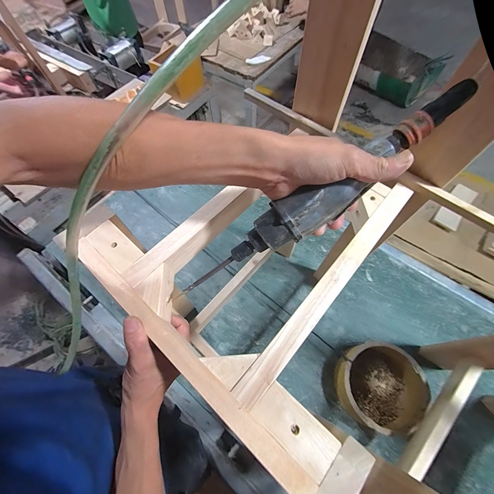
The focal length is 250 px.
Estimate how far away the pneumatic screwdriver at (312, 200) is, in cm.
27.6
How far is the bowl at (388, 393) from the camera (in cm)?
70.9
